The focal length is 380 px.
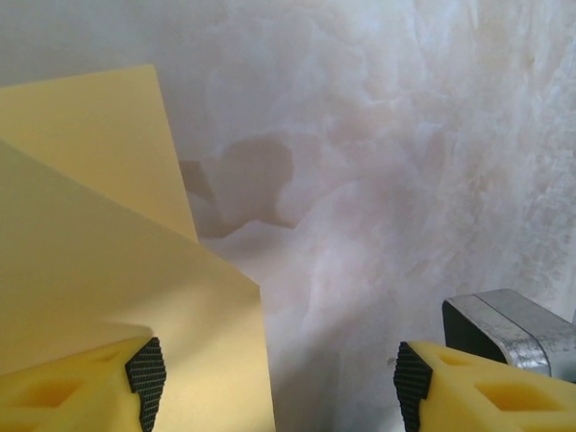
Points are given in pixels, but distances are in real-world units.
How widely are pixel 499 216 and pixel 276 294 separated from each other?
0.624 ft

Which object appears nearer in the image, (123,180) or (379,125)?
(123,180)

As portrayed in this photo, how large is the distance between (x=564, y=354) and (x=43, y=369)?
116 millimetres

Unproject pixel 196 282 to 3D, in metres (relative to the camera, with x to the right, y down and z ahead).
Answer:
(-0.023, 0.017, 0.095)

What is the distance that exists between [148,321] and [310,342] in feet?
0.218

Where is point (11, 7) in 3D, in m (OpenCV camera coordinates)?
(-0.047, -0.035, 0.062)

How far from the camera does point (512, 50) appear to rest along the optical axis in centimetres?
20.9

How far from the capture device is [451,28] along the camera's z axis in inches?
6.36

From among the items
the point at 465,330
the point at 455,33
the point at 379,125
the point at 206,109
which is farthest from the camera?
the point at 455,33

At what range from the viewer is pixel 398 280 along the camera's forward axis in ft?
0.562

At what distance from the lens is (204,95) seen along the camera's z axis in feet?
0.295

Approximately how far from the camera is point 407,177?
16.0cm

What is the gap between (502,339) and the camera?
0.323 feet

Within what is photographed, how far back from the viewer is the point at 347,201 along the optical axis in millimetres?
135

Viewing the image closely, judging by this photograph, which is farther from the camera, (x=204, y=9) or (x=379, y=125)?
(x=379, y=125)

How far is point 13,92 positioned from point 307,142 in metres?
0.075

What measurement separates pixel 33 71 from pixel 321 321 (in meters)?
0.113

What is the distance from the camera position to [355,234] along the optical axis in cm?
14.2

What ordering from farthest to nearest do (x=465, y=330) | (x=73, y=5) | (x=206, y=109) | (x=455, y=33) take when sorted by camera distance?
(x=455, y=33)
(x=465, y=330)
(x=206, y=109)
(x=73, y=5)

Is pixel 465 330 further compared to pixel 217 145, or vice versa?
pixel 465 330

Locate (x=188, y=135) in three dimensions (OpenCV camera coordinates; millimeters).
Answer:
(-23, -19, 89)

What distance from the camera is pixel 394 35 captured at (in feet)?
0.445

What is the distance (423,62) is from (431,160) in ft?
0.139
